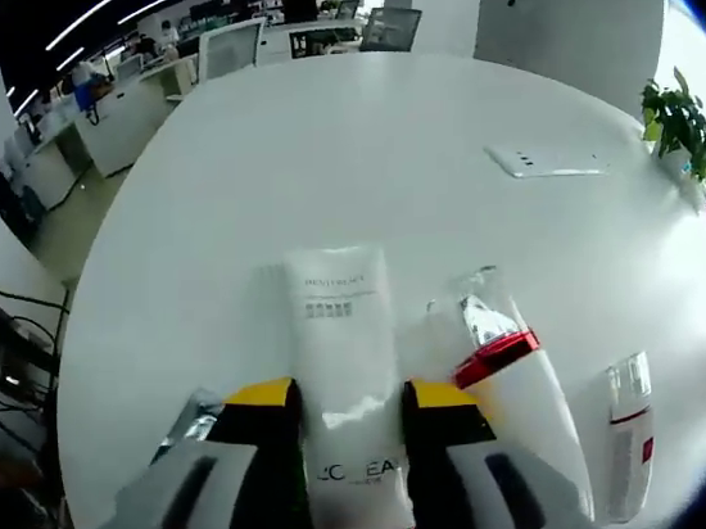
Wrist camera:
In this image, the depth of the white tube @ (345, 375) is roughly 10.3 cm.
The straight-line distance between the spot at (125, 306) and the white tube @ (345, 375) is 18.3 cm.
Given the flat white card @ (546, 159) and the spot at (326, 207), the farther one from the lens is the flat white card @ (546, 159).
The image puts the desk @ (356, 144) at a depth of 25.8 cm.
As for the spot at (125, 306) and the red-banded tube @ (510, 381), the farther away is the spot at (125, 306).
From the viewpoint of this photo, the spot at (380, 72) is 43.2 cm away.
